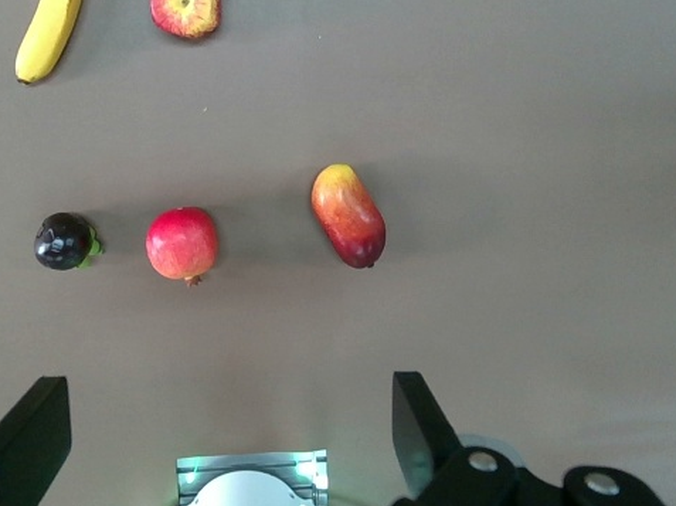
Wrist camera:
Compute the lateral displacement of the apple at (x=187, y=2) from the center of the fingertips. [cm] Left by 6.9 centimetres.
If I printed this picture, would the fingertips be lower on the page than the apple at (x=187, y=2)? Yes.
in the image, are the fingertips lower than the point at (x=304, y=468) No.
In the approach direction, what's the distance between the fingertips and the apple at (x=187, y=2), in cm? 38.1 centimetres.
